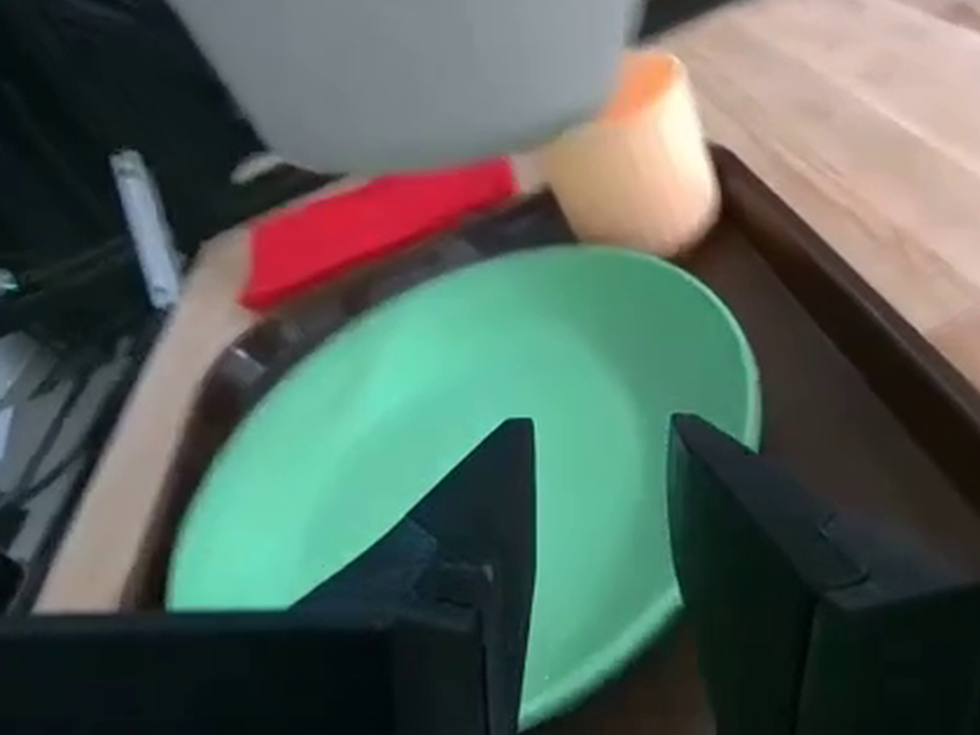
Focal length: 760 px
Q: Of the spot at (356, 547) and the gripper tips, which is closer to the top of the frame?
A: the gripper tips
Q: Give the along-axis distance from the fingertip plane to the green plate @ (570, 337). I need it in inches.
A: 10.0 in
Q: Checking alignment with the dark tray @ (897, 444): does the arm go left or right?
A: right
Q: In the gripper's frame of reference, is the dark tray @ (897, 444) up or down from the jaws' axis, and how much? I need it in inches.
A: down: 3.2 in
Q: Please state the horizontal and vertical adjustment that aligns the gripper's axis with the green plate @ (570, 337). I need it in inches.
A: right: 0.5 in, then down: 3.4 in
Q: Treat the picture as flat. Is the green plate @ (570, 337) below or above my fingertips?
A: above
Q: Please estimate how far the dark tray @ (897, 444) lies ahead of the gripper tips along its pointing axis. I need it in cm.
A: 14.0 cm
